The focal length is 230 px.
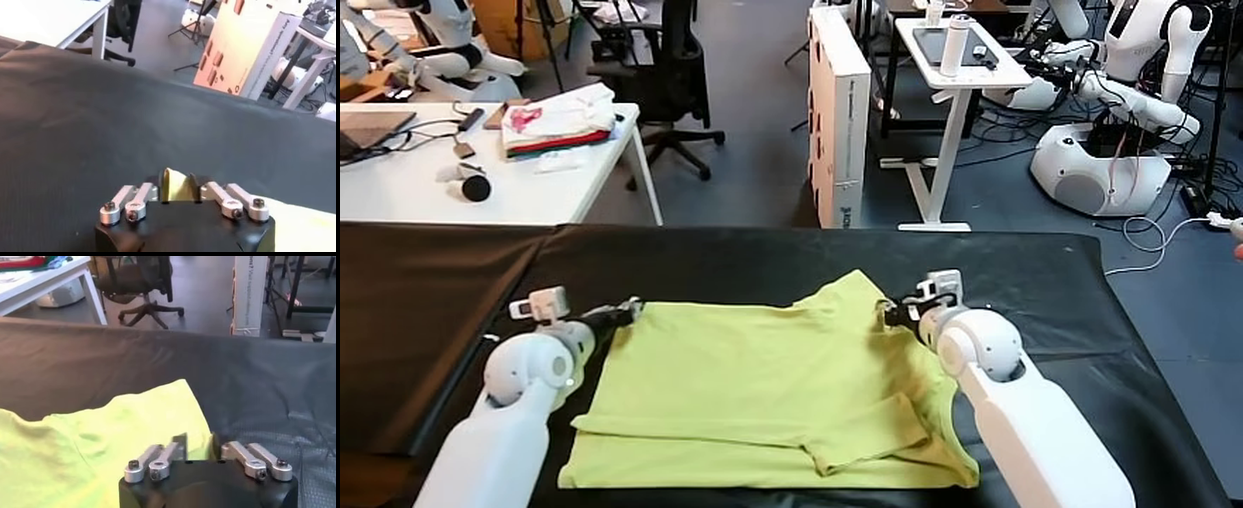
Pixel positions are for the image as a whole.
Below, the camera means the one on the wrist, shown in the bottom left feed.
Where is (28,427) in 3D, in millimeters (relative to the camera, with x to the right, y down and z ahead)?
(-157, 51, 269)

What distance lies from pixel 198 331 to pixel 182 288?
106.5 cm

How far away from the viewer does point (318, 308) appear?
1.85 m

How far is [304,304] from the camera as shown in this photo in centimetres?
205.3

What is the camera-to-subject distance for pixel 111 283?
170.5 cm

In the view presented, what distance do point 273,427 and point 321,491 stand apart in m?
0.07

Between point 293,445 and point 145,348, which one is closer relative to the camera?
point 293,445

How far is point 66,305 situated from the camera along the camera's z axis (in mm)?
2608

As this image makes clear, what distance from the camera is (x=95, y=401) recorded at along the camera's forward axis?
0.30 meters

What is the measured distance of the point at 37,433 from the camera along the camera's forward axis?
0.857ft

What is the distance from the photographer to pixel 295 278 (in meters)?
1.66

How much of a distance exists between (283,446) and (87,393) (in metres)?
0.25

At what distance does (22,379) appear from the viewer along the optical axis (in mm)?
356

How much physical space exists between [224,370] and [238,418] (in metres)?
0.08

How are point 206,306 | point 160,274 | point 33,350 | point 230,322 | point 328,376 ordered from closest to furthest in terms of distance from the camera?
point 328,376, point 33,350, point 160,274, point 230,322, point 206,306

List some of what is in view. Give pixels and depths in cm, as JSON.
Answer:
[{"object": "shirt", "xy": [71, 448], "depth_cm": 24.0}]

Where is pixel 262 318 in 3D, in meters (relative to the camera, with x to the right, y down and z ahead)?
(0.840, -0.559, 1.924)

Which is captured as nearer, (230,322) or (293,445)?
(293,445)
